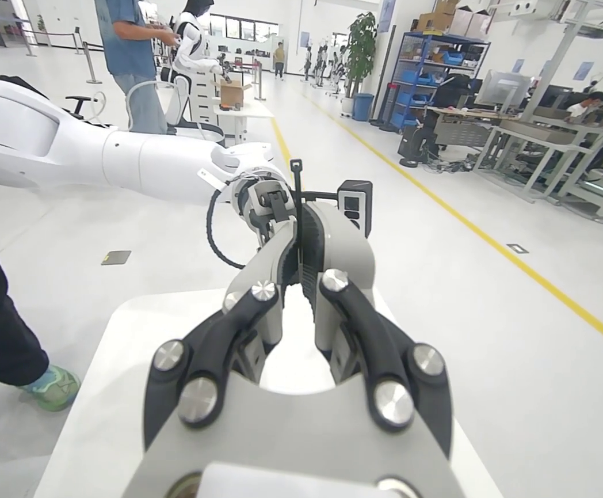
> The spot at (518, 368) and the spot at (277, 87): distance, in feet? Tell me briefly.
Approximately 21.4 feet.
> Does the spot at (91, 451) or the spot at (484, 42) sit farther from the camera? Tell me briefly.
the spot at (484, 42)
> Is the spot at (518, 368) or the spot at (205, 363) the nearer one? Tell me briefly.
Should be the spot at (205, 363).
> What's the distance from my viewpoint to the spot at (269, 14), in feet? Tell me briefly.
Looks like 17.7 feet.
